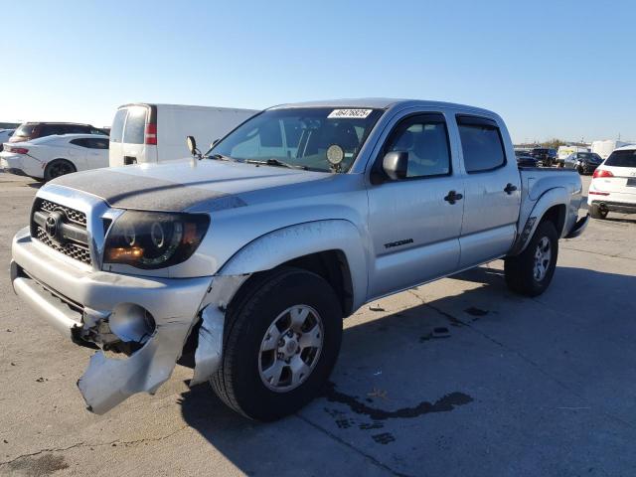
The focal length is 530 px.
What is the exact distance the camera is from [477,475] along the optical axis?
2650 mm

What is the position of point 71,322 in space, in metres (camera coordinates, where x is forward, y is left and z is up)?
(2.67, 1.25, -0.43)

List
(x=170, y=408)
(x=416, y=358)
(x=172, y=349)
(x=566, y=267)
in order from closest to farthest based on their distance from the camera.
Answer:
(x=172, y=349), (x=170, y=408), (x=416, y=358), (x=566, y=267)

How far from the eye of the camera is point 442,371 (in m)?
3.83

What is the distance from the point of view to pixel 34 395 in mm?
3281

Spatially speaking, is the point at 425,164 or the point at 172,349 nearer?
the point at 172,349

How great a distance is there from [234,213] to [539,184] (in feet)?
12.5

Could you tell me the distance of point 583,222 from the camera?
6398mm

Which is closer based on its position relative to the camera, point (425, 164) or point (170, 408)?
point (170, 408)

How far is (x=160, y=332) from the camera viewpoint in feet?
8.32

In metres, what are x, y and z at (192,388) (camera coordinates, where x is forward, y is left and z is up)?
(3.48, 0.83, -0.99)

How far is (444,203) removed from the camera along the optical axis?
4117 millimetres

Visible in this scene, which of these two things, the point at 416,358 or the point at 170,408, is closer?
the point at 170,408

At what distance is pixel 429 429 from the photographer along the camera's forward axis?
3.04 m

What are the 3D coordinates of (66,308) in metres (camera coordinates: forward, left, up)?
(2.81, 1.34, -0.37)

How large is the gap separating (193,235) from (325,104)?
82.8 inches

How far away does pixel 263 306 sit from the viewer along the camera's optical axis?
280cm

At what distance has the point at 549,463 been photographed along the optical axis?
2.77m

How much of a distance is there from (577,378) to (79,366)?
355cm

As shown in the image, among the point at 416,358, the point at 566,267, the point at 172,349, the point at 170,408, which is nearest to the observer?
the point at 172,349

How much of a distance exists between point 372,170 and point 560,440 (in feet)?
6.46

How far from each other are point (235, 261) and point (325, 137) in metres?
1.56

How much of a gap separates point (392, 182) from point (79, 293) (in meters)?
2.10
